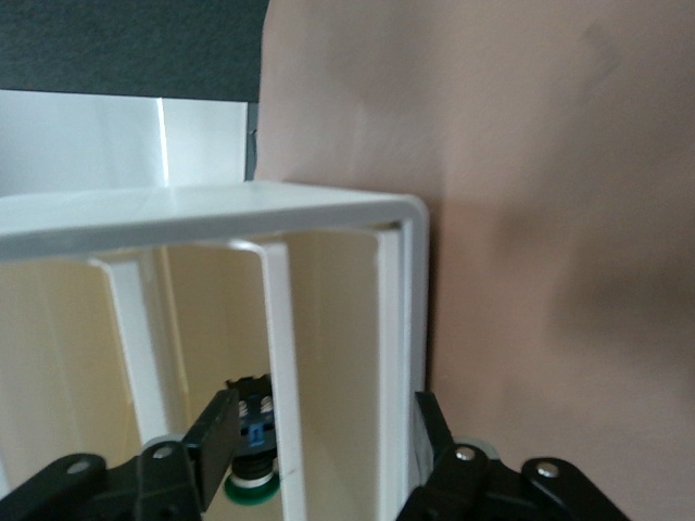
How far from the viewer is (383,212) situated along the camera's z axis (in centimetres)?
22.7

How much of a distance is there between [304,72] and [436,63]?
0.230 metres

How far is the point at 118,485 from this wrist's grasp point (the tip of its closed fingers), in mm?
76

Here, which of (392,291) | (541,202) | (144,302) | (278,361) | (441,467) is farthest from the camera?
(392,291)

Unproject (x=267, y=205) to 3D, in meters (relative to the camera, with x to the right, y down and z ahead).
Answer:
(-0.043, -0.031, 0.219)

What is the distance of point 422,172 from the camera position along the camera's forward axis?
0.249 meters

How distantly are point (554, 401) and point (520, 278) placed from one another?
2.10 inches

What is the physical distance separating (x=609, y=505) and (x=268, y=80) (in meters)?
0.576

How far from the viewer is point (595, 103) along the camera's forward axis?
0.485ft

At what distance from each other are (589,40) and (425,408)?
0.462 feet

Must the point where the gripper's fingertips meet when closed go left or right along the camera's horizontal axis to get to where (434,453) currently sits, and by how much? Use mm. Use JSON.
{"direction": "right", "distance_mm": 34}

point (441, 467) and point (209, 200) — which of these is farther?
point (209, 200)

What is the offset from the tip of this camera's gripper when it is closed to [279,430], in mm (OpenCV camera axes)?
(-29, 29, 67)

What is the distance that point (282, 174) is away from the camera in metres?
0.528

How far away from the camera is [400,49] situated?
259 millimetres

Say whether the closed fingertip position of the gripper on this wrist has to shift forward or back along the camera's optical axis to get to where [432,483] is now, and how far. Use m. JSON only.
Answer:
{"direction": "back", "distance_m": 0.068}

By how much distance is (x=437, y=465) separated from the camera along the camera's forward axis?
0.109 metres

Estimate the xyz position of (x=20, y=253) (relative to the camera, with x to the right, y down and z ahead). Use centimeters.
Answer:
(-13.4, -0.5, 16.9)

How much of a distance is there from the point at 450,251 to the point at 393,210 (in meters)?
0.039

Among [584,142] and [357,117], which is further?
[357,117]

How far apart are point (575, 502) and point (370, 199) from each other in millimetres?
171

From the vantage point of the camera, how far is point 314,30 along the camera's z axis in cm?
38.9

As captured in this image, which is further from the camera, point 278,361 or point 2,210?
point 2,210

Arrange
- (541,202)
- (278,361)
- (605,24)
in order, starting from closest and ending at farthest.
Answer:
(605,24), (541,202), (278,361)

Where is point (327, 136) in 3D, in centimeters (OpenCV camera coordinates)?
(-2.1, -11.7, 38.1)

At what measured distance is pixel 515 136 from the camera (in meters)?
0.183

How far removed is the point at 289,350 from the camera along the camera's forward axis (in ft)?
0.723
